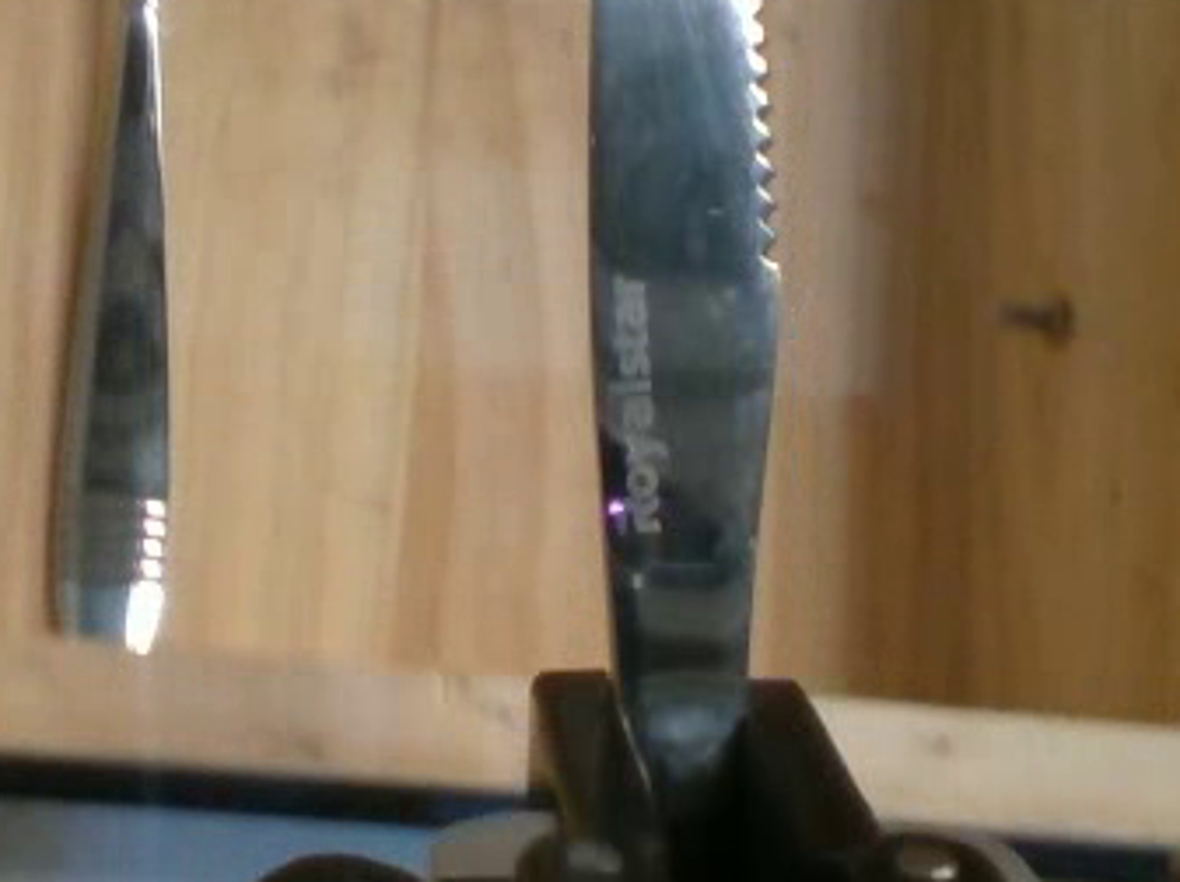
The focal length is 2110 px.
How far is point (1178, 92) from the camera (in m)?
0.313
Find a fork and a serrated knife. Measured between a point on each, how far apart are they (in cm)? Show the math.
Fork: at (120, 243), depth ≈ 37.2 cm
Serrated knife: at (681, 208), depth ≈ 17.3 cm
Difference in the image plane ≈ 6.4 cm
Depth difference = 37.2 - 17.3 = 19.9 cm
Total distance = √(difference in the image plane² + depth difference²) = √(6.4² + 19.9²) = 20.9 cm
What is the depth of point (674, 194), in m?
0.173
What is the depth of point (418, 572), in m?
0.376
